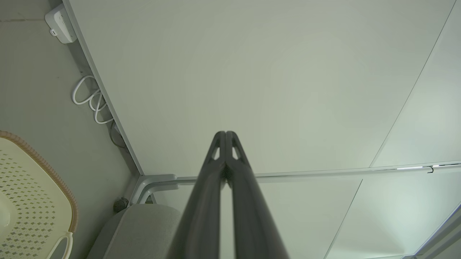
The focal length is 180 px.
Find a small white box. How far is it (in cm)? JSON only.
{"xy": [56, 17], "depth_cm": 49.5}
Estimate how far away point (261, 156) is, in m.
0.834
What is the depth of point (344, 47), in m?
0.566
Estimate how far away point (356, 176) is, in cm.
88.8
